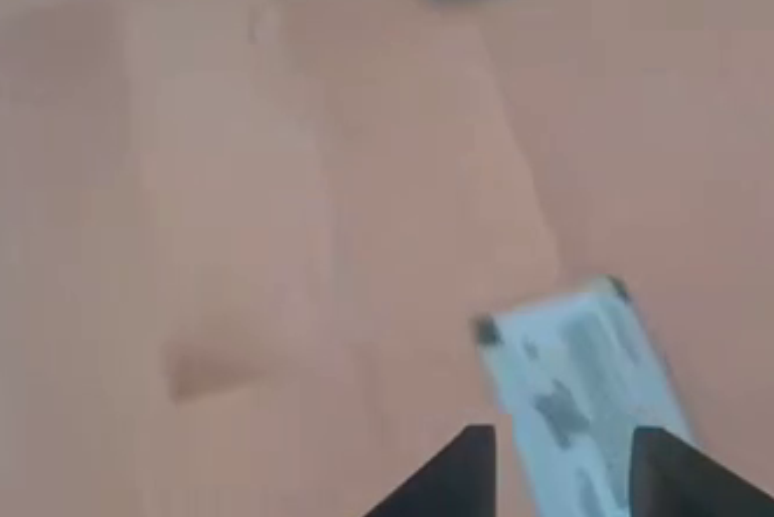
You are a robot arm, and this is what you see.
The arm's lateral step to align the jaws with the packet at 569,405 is 0.5 centimetres right.
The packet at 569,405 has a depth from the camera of 15.8 centimetres.
